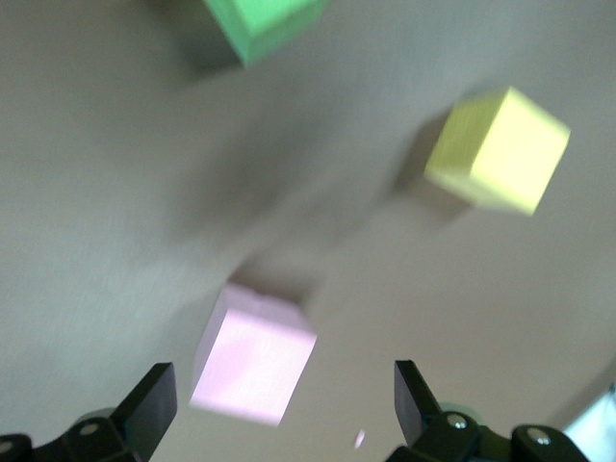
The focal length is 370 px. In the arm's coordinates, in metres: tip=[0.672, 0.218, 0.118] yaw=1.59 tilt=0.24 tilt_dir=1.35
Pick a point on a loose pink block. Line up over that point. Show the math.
Loose pink block: at (251, 354)
Where the gripper would land: (256, 284)
Error right in the picture ≈ -0.009 m
Error up in the picture ≈ -0.025 m
Picture right, in the arm's axes = (cos(yaw), sin(yaw)) = (cos(1.59), sin(1.59)) = (-0.019, 1.000)
Picture up, in the arm's axes = (-sin(yaw), cos(yaw)) = (-1.000, -0.019)
Move = error right * picture right + error up * picture up = -0.009 * (-0.019, 1.000) + (-0.025) * (-1.000, -0.019) = (0.025, -0.009) m
Target = tip + move = (0.672, 0.218) + (0.025, -0.009) = (0.697, 0.209) m
Distance to move = sqrt(0.025^2 + (-0.009)^2) = 0.027 m
Lined up before the move (within 0.02 m)? 0.027 >= 0.02, so no
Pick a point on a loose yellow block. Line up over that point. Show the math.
Loose yellow block: at (499, 151)
Where the gripper would land: (256, 284)
Error right in the picture ≈ 0.162 m
Error up in the picture ≈ 0.097 m
Picture right, in the arm's axes = (cos(yaw), sin(yaw)) = (cos(1.59), sin(1.59)) = (-0.019, 1.000)
Picture up, in the arm's axes = (-sin(yaw), cos(yaw)) = (-1.000, -0.019)
Move = error right * picture right + error up * picture up = 0.162 * (-0.019, 1.000) + 0.097 * (-1.000, -0.019) = (-0.100, 0.160) m
Target = tip + move = (0.672, 0.218) + (-0.100, 0.160) = (0.572, 0.378) m
Distance to move = sqrt((-0.100)^2 + 0.160^2) = 0.189 m
Lined up before the move (within 0.02 m)? 0.189 >= 0.02, so no
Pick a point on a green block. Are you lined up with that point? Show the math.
Green block: at (265, 22)
Where the gripper would land: (256, 284)
Error right in the picture ≈ 0.004 m
Error up in the picture ≈ 0.164 m
Picture right, in the arm's axes = (cos(yaw), sin(yaw)) = (cos(1.59), sin(1.59)) = (-0.019, 1.000)
Picture up, in the arm's axes = (-sin(yaw), cos(yaw)) = (-1.000, -0.019)
Move = error right * picture right + error up * picture up = 0.004 * (-0.019, 1.000) + 0.164 * (-1.000, -0.019) = (-0.164, 0.001) m
Target = tip + move = (0.672, 0.218) + (-0.164, 0.001) = (0.508, 0.219) m
Distance to move = sqrt((-0.164)^2 + 0.001^2) = 0.164 m
Lined up (within 0.02 m)? 0.164 >= 0.02, so no
